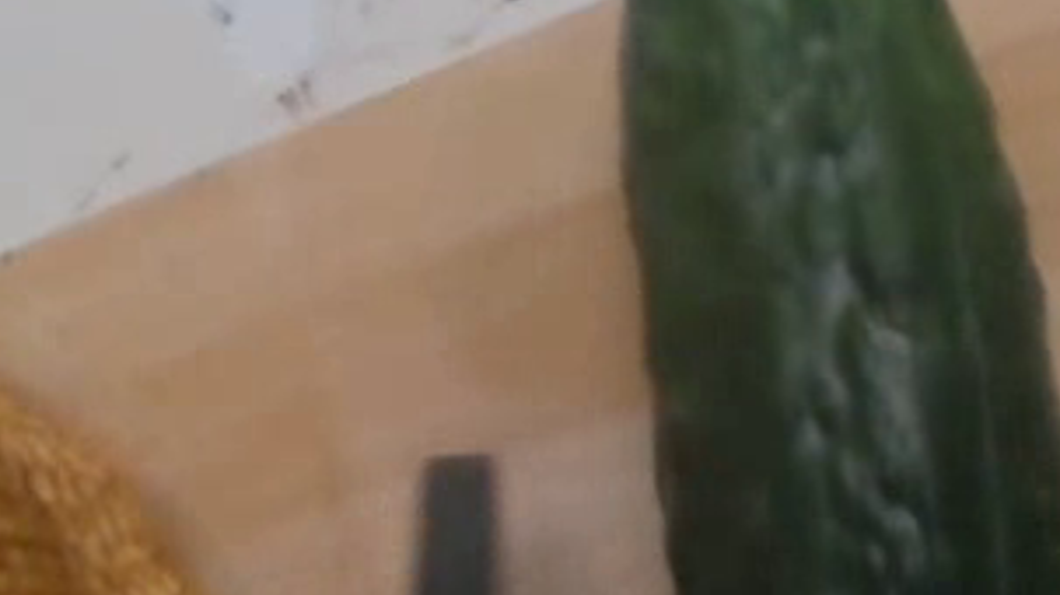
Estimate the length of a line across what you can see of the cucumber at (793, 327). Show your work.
Physical size ≈ 3.8 cm
Edges: (643, 344), (1043, 300)
Size in the image = √((1043 − 643)² + (344 − 300)²) = 402 px
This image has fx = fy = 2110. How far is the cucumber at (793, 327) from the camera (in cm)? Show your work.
Distance = focal length × physical size / size in the image = 2110 × 3.8 / 402 = 19.9 cm
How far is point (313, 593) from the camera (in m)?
0.263
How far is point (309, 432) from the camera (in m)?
0.266
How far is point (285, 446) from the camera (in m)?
0.268
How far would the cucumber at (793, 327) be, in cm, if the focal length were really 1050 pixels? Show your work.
Distance = focal length × physical size / size in the image = 1050 × 3.8 / 402 = 9.9 cm
